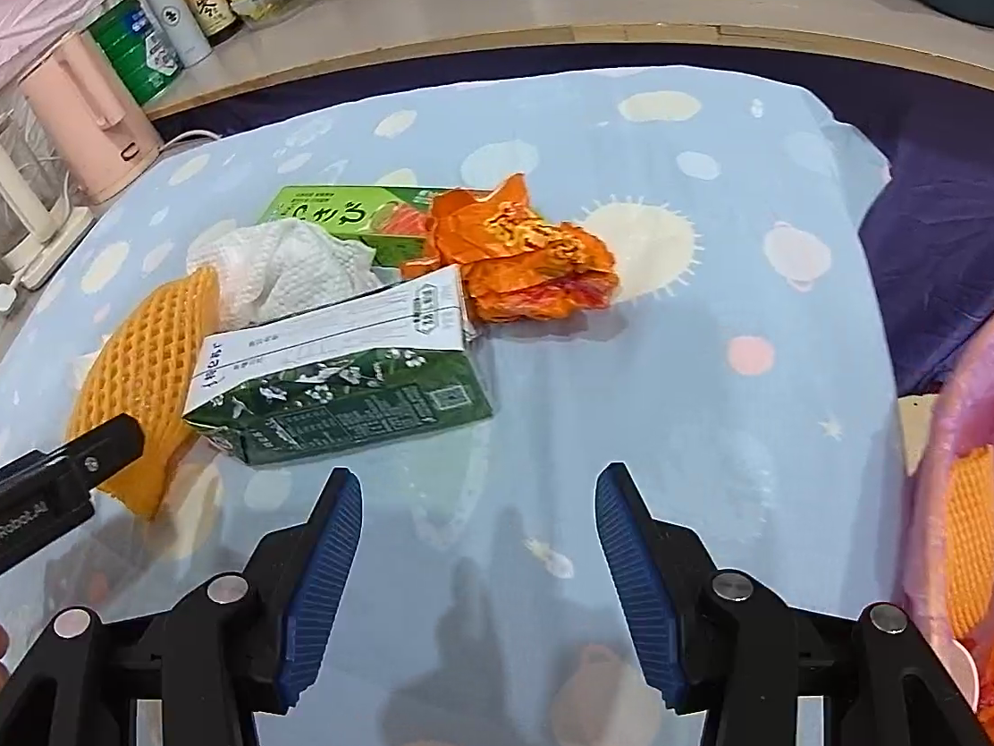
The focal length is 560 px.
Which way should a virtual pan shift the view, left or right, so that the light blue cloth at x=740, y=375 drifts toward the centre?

right

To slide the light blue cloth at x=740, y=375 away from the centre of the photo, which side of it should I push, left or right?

left

